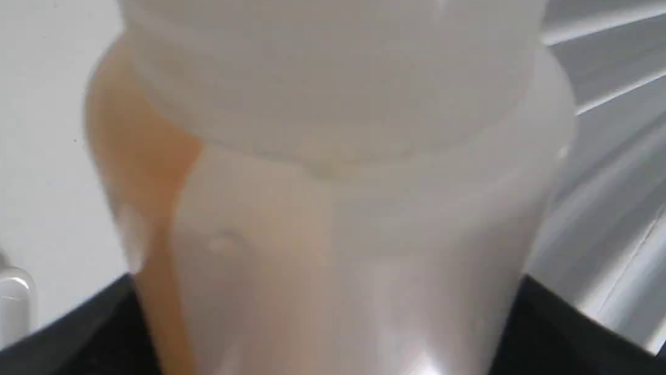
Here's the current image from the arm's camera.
### What depth does the camera see the surface at 574,292 at?
It's 46.9 in away.

### How much distance separates the camera from the surface at 662,75?
It's about 42.2 in away.

### From this vantage point, how far off is the surface at 622,228?
Maybe 45.3 in.

### So how far away from us is the surface at 647,181 in this picture?
About 44.2 in from the camera.

### Please report the distance between the lens and the surface at 594,139.
It's about 43.8 in away.

